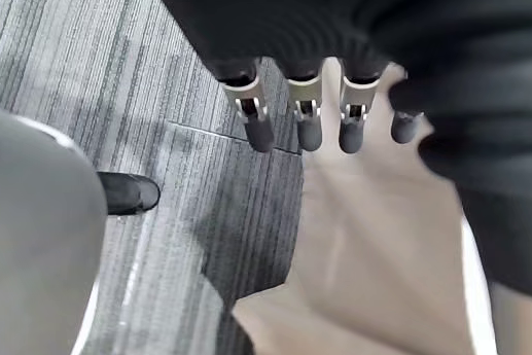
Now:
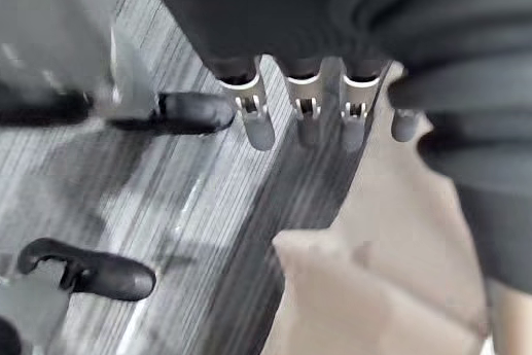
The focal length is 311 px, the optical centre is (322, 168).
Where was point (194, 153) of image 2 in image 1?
[125, 239]
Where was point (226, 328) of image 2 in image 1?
out of view
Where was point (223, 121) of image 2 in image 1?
[151, 199]
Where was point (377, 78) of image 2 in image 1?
on the gripper
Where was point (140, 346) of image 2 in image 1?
out of view
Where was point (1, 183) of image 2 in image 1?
out of view
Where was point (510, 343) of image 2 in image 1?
on the gripper
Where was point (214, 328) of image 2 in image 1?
out of view
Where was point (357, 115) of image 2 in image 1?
on the gripper
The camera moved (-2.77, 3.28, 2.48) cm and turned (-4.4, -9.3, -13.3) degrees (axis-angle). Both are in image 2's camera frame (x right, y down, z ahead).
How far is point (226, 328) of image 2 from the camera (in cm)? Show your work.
Match in image 1: out of view, so can't triangulate
Depth ≈ 57.8 cm
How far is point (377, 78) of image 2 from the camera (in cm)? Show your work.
Match in image 1: it moves with the camera, so can't triangulate
Depth ≈ 13.3 cm
